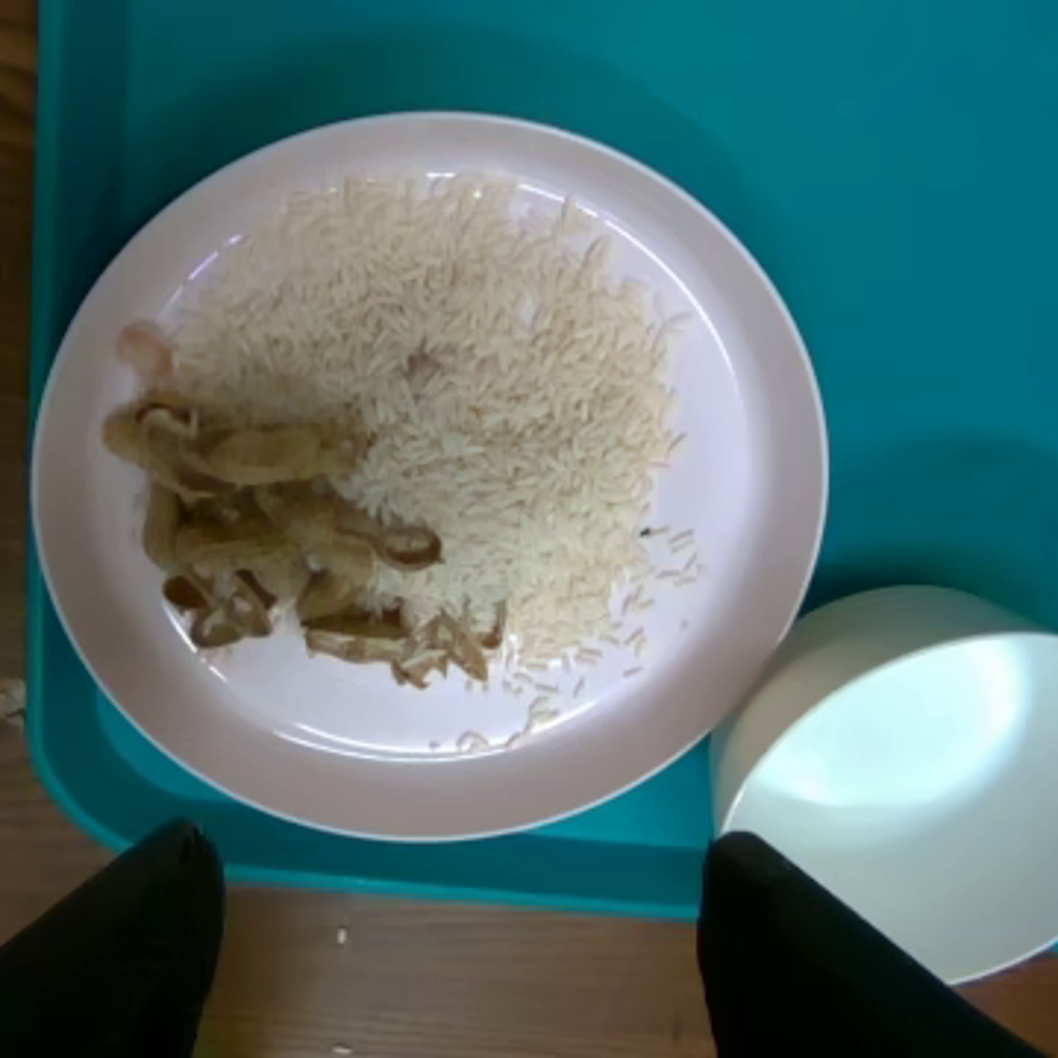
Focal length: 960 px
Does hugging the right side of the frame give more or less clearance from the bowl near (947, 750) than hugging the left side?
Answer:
less
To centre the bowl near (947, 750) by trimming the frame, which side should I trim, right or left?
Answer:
left
